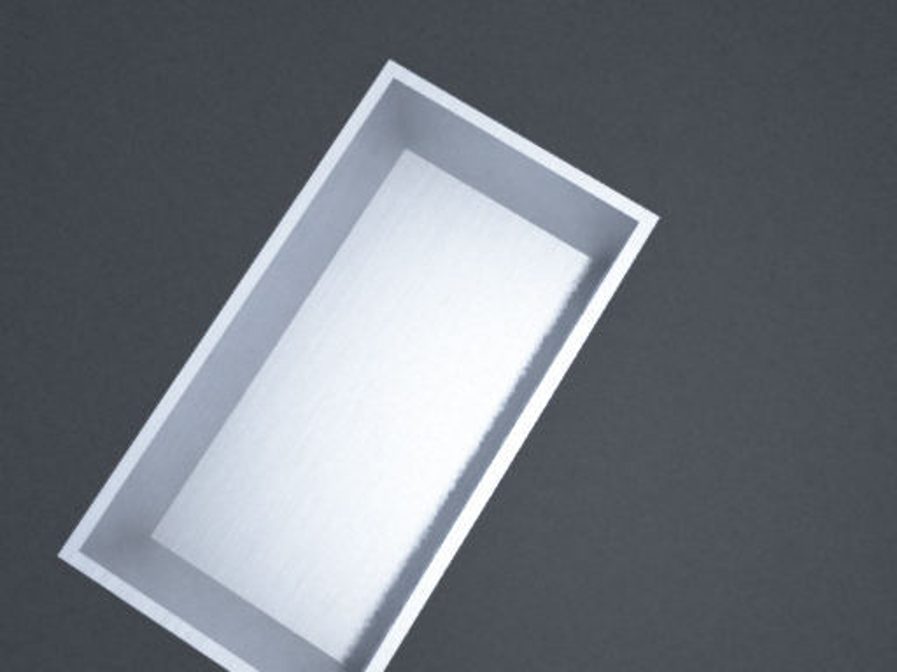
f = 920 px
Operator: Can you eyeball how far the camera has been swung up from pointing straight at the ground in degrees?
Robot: ~9°
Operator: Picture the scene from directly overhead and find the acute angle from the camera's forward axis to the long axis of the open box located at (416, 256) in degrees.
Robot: ~37°
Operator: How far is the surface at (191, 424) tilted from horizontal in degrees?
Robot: ~90°
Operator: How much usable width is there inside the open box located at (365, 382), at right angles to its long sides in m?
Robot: ~0.119 metres
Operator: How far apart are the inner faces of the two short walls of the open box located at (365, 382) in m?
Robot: ~0.229 metres
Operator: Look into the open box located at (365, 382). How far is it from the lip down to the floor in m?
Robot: ~0.084 metres
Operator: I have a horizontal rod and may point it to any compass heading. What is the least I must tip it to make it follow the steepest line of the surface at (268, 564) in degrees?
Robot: ~0°
